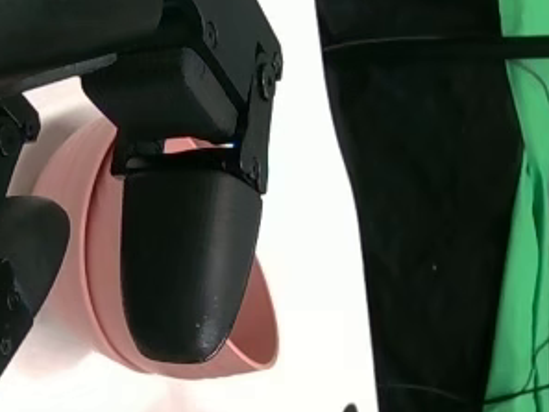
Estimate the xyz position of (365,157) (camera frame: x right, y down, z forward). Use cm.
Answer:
(11.2, -6.0, 95.3)

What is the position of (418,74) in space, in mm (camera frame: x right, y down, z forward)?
(167, -155, 899)

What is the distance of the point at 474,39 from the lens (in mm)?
860

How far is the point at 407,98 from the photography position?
91.3 cm

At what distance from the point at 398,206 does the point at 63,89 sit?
680mm

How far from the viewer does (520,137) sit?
87.5 cm

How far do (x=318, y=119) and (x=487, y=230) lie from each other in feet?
1.335

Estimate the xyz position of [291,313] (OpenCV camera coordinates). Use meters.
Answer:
(0.012, 0.082, 0.567)

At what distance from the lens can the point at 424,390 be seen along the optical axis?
1045 mm

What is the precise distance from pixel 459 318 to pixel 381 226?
15.5 centimetres

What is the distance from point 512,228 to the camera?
0.908 meters

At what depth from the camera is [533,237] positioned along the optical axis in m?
0.934

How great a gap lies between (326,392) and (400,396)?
454 millimetres

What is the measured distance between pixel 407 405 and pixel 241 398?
24.36 inches

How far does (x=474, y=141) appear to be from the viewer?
89.6 centimetres

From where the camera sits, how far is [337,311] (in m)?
0.654

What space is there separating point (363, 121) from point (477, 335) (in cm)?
31.3

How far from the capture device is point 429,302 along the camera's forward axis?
0.986m
